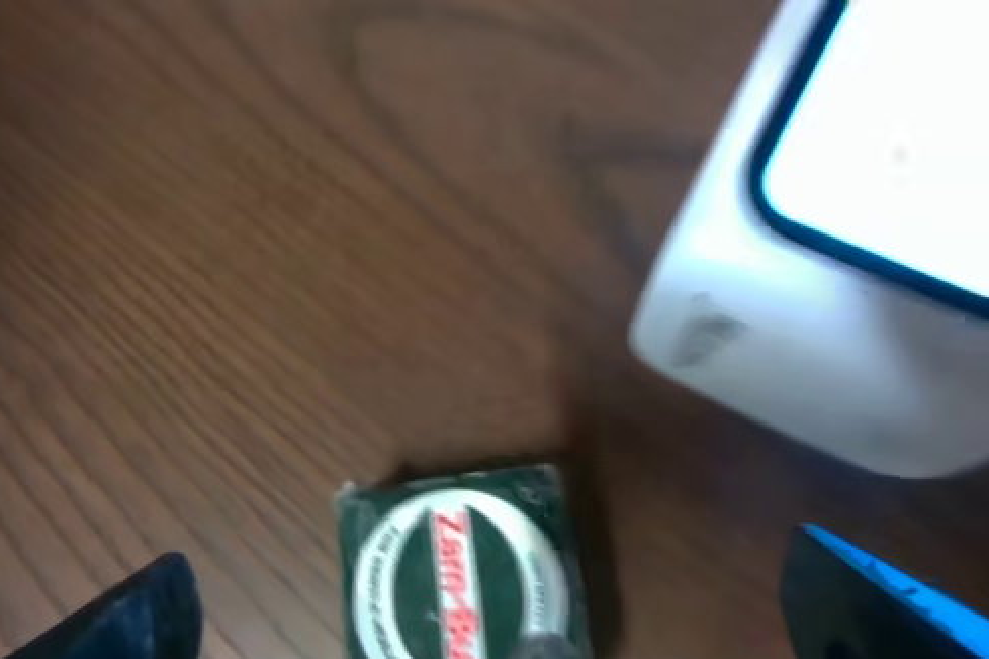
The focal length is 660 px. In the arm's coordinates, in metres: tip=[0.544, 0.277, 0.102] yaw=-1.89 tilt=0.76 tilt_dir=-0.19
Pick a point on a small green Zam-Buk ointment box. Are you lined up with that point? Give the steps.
Small green Zam-Buk ointment box: pixel (468, 647)
Where the gripper would land if lowered straight down: (509, 594)
Gap right in the picture ≈ -0.010 m
Gap up in the picture ≈ -0.013 m
Picture right, in the arm's axes = (cos(yaw), sin(yaw)) = (cos(-1.89), sin(-1.89)) = (-0.314, -0.949)
Picture up, in the arm's axes = (-sin(yaw), cos(yaw)) = (0.949, -0.314)
Move = gap right × picture right + gap up × picture up = -0.010 × (-0.314, -0.949) + (-0.013) × (0.949, -0.314) = (-0.009, 0.014) m
Target = tip + move = (0.544, 0.277) + (-0.009, 0.014) = (0.535, 0.291) m
Distance to move = √((-0.009)² + 0.014²) = 0.017 m
Lined up (within 0.02 m)? 0.017 < 0.02, so yes
